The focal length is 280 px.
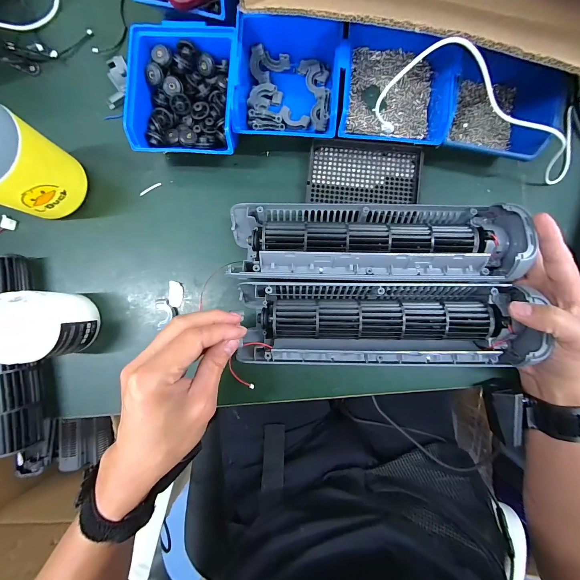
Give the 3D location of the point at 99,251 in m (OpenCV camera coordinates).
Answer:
(-0.250, -0.050, 0.369)

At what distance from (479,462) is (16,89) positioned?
3.237 feet

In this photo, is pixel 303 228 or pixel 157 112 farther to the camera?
pixel 157 112

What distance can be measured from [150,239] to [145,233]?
0.036ft

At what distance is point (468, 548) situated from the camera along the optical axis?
33.3 cm

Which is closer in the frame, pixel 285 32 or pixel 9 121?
pixel 9 121

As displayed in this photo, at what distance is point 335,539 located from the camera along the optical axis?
0.322 meters

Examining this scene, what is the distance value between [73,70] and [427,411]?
0.717m

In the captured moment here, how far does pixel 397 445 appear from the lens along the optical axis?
0.440 metres

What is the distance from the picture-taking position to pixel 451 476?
39.6cm

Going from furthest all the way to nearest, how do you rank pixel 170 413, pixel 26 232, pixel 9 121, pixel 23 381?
pixel 26 232, pixel 23 381, pixel 9 121, pixel 170 413

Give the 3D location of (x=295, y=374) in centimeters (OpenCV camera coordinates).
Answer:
(0.6, 10.5, 34.7)

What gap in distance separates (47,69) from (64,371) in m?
0.408

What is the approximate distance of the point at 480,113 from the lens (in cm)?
34.9

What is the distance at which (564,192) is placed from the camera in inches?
14.06

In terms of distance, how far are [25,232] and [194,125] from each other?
0.863ft

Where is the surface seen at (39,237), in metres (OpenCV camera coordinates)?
(-0.331, -0.069, 0.371)

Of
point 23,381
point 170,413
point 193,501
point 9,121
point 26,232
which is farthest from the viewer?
point 193,501

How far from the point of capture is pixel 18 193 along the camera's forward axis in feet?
0.966

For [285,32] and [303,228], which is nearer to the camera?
[303,228]

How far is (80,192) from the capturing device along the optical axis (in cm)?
35.1

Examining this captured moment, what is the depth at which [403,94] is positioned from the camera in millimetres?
341

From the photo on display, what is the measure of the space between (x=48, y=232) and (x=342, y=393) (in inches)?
17.04
